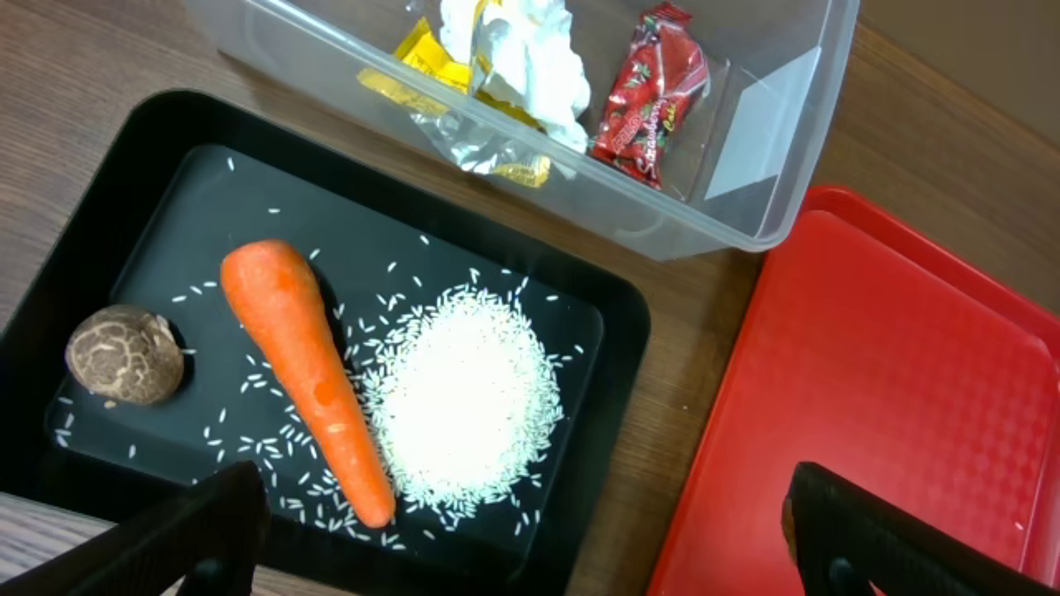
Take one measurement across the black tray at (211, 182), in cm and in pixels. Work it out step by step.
Physical size ≈ 27.5 cm
Opposite edges: (40, 273), (608, 449)
Apparent size = √((608 - 40)² + (449 - 273)²) = 595 px
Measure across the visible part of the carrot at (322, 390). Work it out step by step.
Physical size ≈ 14.8 cm
Opposite edges: (248, 243), (388, 521)
Apparent size = √((388 - 248)² + (521 - 243)²) = 311 px
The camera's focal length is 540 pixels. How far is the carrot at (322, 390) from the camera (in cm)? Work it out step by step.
Depth = focal length × physical size / apparent size = 540 × 14.8 / 311 = 25.7 cm
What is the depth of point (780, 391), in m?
0.351
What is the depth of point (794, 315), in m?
0.361
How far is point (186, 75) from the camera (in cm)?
28.0
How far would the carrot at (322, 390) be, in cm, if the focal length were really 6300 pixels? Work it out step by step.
Depth = focal length × physical size / apparent size = 6300 × 14.8 / 311 = 299.8 cm
